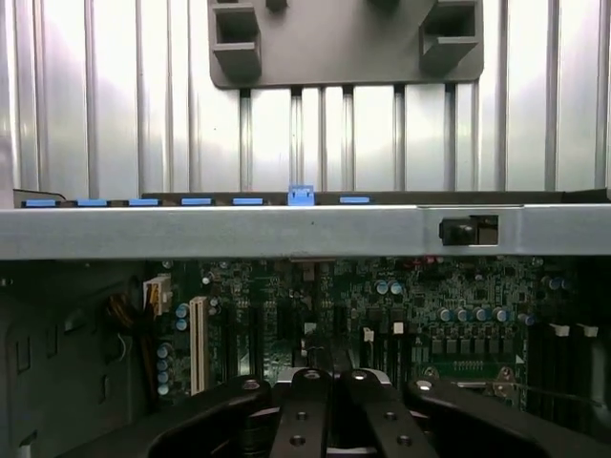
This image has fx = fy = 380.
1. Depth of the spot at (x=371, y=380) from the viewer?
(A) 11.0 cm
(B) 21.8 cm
A
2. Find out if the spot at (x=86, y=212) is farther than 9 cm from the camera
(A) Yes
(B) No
A
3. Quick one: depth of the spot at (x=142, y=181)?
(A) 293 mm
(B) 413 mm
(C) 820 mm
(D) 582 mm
A
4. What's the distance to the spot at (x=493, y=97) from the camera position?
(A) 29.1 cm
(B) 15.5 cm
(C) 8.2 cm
A
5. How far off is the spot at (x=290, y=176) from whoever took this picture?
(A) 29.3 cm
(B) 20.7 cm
A
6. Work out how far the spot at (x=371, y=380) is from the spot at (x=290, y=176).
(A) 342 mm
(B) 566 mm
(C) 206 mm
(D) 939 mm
C
